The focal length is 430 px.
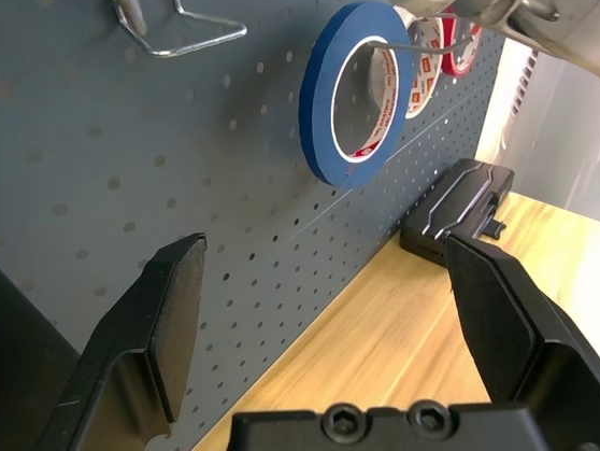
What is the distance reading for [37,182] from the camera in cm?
15.1

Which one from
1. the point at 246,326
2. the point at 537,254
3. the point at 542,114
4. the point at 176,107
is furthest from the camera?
the point at 542,114

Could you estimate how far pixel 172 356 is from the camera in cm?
9.3

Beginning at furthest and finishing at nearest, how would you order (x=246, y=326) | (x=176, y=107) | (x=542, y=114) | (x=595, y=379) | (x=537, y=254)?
(x=542, y=114) > (x=537, y=254) > (x=246, y=326) > (x=176, y=107) > (x=595, y=379)

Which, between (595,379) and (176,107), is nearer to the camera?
(595,379)

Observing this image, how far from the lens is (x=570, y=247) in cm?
47.7

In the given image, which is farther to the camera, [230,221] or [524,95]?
[524,95]

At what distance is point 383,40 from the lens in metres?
0.26

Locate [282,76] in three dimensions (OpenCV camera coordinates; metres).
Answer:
(-0.010, -0.081, 0.233)

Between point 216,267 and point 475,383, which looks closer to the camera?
point 216,267

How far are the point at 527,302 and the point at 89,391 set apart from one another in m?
0.09

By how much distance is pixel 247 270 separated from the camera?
279mm

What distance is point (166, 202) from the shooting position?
0.20 meters

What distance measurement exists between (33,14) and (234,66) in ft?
0.29

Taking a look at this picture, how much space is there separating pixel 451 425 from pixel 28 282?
0.16 meters

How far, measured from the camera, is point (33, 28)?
134mm

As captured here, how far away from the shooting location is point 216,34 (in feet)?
0.62

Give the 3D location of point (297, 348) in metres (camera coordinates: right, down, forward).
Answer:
(-0.002, 0.110, 0.377)

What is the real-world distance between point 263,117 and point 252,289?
117 millimetres

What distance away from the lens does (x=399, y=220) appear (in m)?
0.48

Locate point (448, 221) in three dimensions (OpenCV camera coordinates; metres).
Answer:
(0.164, -0.005, 0.461)

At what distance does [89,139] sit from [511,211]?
504 mm

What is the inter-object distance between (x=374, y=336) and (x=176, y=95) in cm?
28.3
